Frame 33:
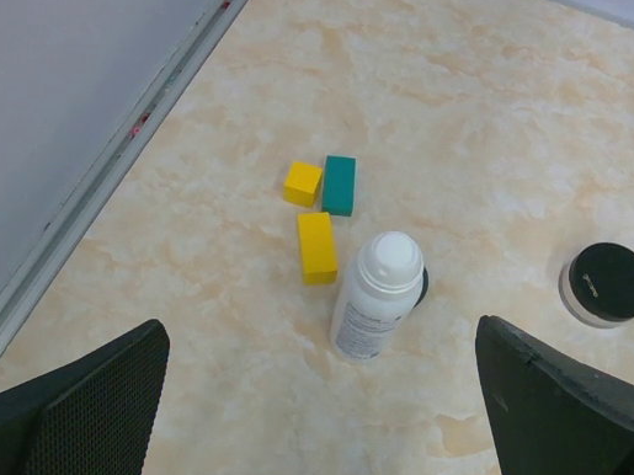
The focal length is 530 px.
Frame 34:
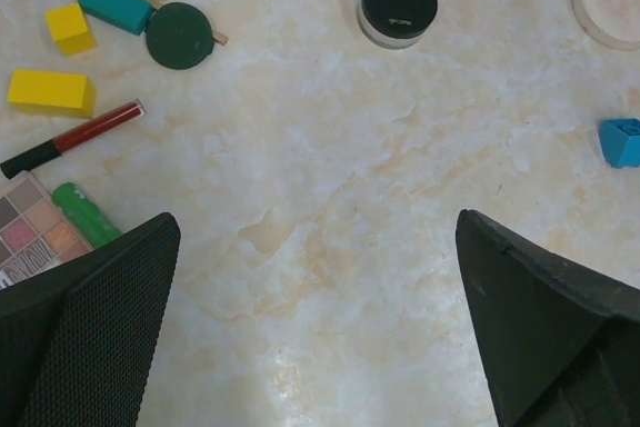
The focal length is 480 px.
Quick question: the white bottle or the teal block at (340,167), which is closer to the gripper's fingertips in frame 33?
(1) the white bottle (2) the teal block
(1)
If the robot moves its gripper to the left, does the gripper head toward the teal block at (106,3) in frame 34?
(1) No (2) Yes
(2)
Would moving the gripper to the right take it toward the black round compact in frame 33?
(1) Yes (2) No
(1)
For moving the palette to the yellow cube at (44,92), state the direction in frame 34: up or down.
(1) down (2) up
(2)
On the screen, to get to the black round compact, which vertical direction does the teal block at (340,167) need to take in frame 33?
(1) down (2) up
(1)
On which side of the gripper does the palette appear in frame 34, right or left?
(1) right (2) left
(2)
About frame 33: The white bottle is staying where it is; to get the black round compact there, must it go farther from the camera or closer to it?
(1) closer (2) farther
(1)
